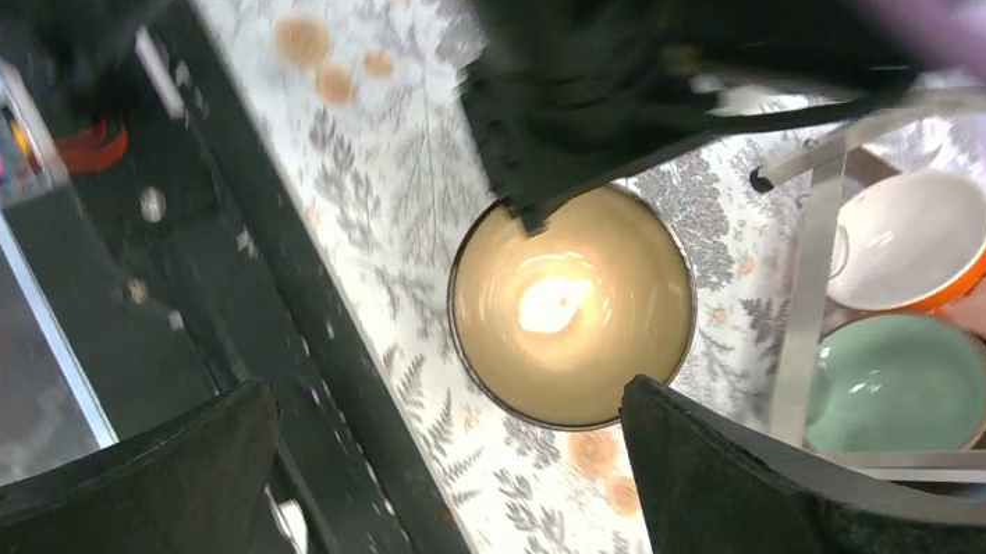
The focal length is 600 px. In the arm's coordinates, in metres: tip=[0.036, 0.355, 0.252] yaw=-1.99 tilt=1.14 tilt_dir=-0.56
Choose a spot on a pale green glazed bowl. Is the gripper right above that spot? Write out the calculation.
Pale green glazed bowl: at (907, 375)
Going straight down, the gripper lands at: (339, 435)
Error right in the image ≈ 0.381 m
Error up in the image ≈ 0.039 m
Image right, in the arm's axes = (cos(yaw), sin(yaw)) = (cos(-1.99), sin(-1.99)) = (-0.407, -0.913)
Image up, in the arm's axes = (-sin(yaw), cos(yaw)) = (0.913, -0.407)
Move = error right * image right + error up * image up = 0.381 * (-0.407, -0.913) + 0.039 * (0.913, -0.407) = (-0.119, -0.364) m
Goal = tip + move = (0.036, 0.355) + (-0.119, -0.364) = (-0.083, -0.009) m
Length of the move = sqrt((-0.119)^2 + (-0.364)^2) = 0.383 m
Lined up (within 0.02 m)? 0.383 >= 0.02, so no
